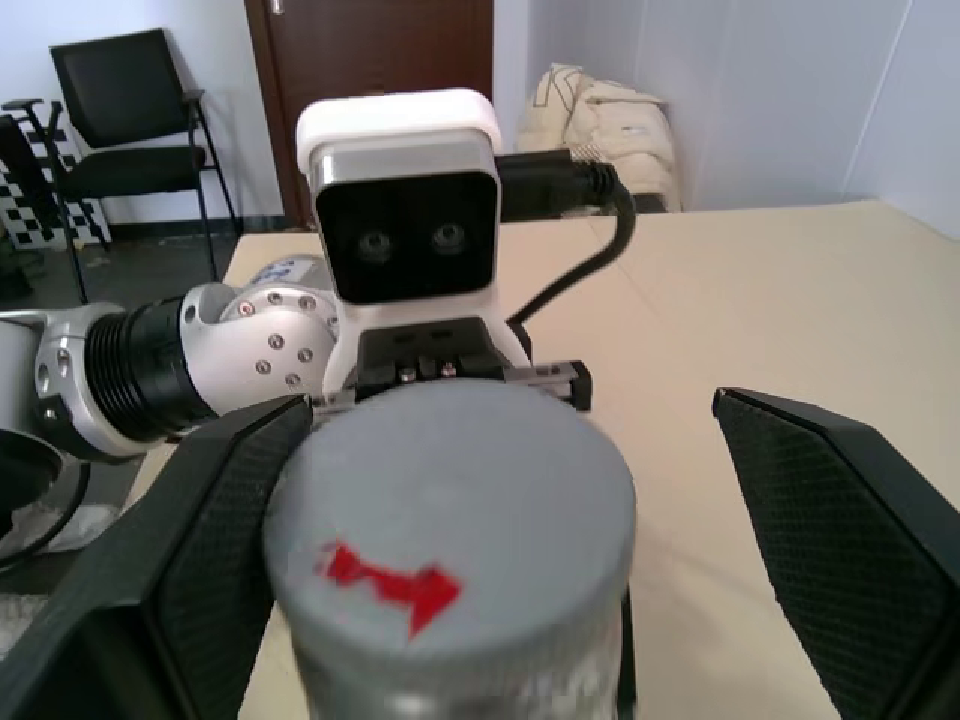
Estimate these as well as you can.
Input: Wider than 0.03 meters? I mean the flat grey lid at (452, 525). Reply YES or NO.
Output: YES
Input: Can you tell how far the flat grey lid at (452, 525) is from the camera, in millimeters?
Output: 71 millimeters
